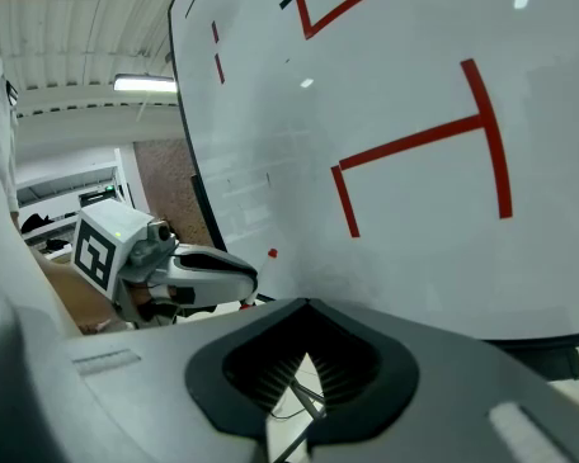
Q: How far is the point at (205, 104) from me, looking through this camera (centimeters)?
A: Looks like 32.0cm.
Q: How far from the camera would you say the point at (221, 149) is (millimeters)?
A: It's about 327mm away.
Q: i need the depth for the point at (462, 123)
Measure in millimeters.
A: Close to 92mm.
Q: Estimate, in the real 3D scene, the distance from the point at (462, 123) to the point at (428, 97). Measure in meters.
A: Somewhere around 0.033m.
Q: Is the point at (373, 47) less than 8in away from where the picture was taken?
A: yes
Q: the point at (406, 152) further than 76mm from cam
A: yes
